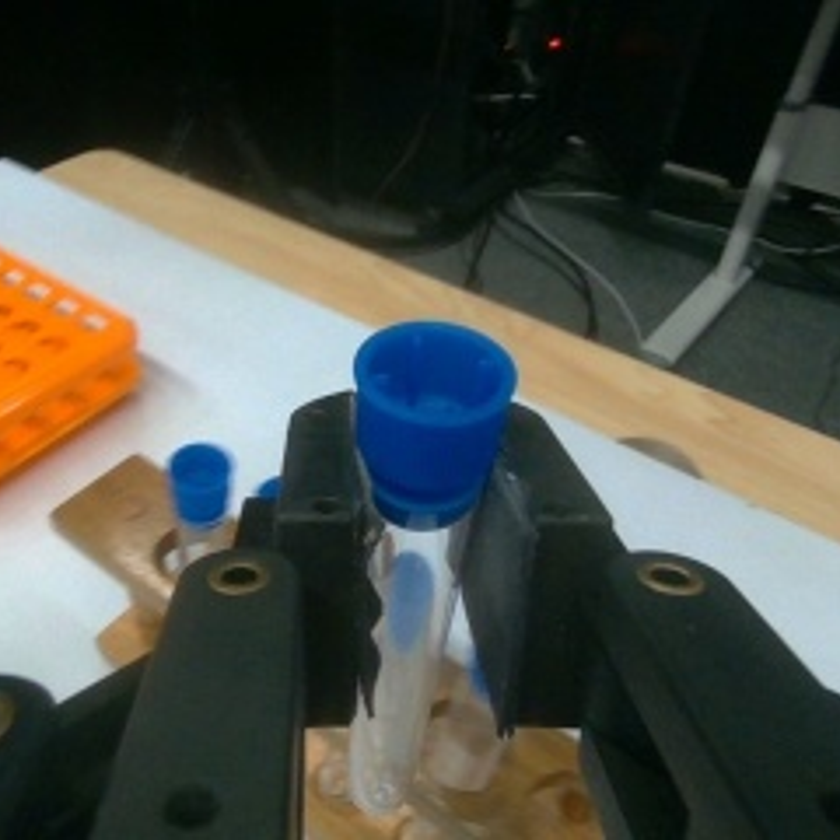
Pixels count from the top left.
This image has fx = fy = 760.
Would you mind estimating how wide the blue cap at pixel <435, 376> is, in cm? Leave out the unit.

1.3

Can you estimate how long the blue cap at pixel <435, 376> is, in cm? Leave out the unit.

2.0

